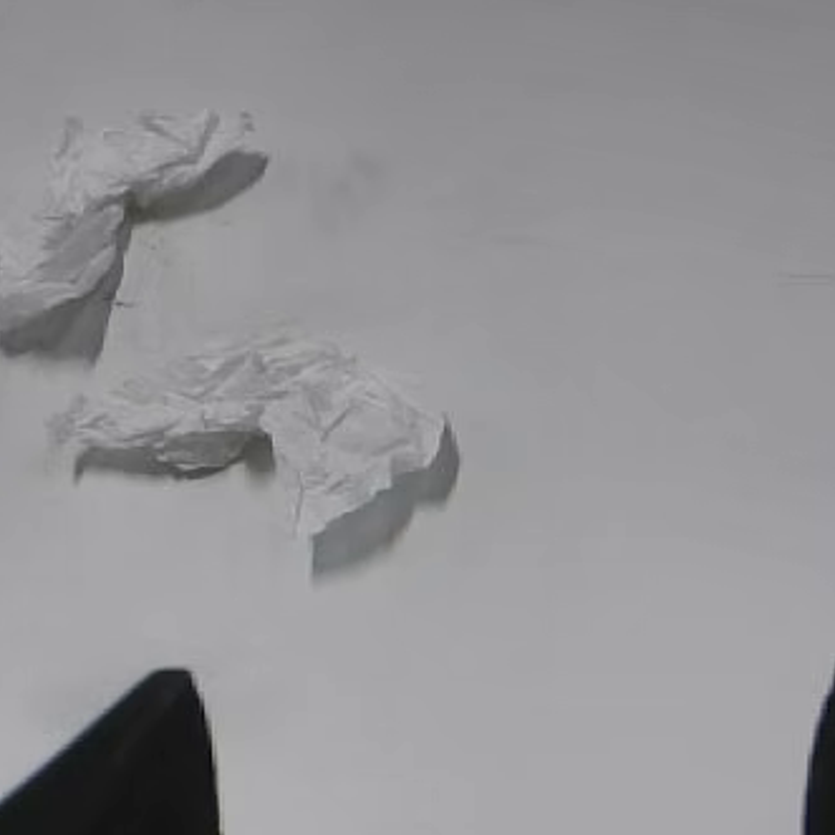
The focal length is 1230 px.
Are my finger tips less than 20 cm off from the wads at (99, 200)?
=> no
